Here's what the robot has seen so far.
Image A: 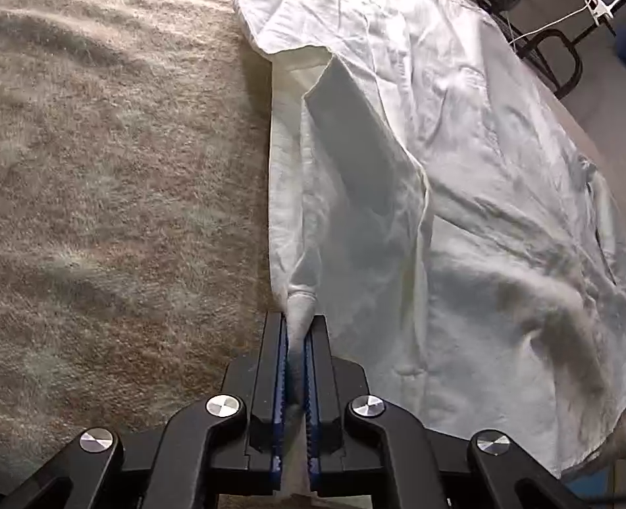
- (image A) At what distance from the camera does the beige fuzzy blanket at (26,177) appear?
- 134 mm.
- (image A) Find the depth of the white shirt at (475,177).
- 283 mm.
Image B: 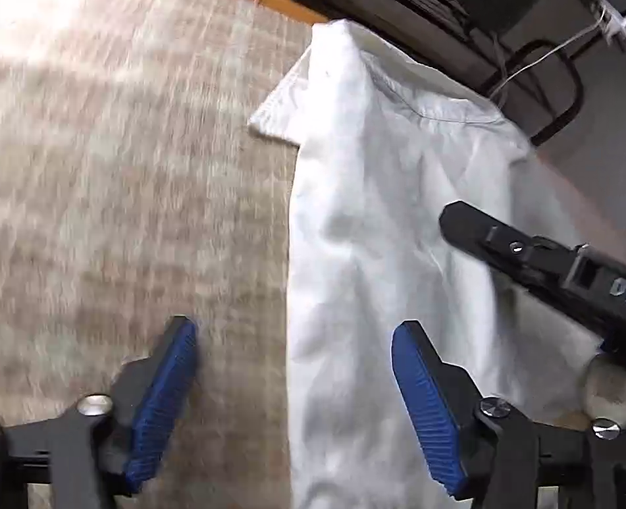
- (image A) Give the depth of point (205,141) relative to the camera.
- 186 mm.
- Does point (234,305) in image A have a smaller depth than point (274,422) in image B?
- No.
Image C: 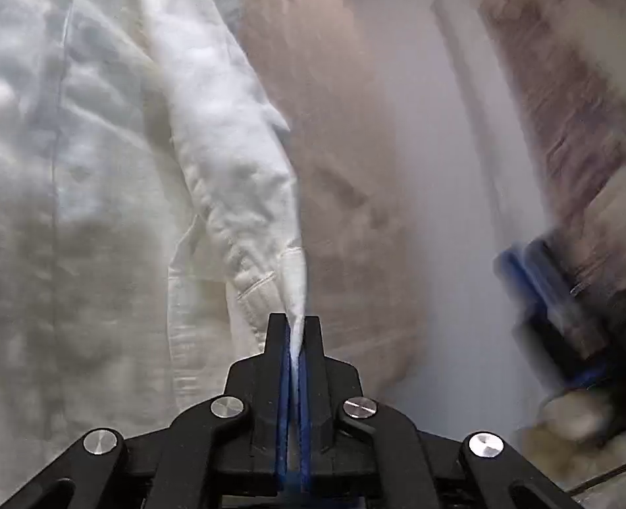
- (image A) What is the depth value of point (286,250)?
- 150 mm.
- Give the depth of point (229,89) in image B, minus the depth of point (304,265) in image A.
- 28 mm.
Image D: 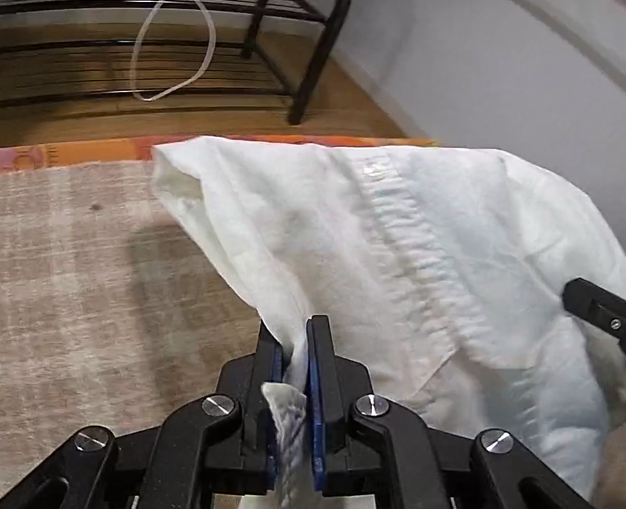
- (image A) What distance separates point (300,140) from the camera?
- 173 mm.
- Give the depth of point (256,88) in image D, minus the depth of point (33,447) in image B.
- 954 mm.
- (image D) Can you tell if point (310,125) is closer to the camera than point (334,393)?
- No.
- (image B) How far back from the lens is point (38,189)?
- 108 mm.
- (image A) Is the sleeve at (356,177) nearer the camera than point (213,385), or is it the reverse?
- Point (213,385).
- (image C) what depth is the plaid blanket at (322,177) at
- 368 mm.
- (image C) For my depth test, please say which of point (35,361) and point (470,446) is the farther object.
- Point (35,361).
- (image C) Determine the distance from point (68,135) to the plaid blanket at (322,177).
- 259 mm.
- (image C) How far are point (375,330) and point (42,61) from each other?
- 386 mm.
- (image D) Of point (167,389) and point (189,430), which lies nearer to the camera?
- Point (189,430).
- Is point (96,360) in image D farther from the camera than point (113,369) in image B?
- Yes.
